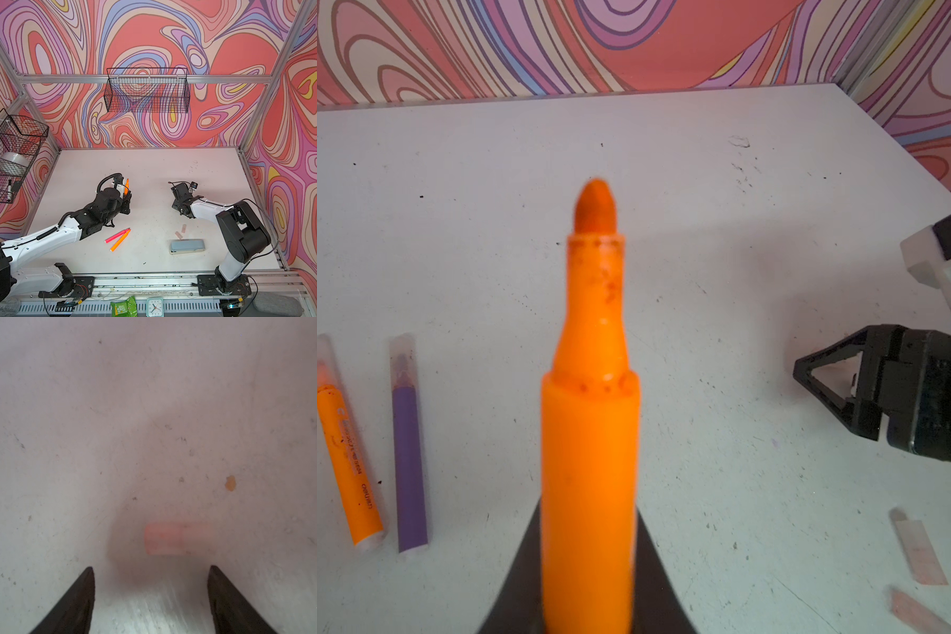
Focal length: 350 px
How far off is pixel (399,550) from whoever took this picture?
193mm
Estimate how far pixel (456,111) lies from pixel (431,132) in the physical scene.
46mm
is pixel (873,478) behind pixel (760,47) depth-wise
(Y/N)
N
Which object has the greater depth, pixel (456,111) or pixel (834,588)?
Pixel (456,111)
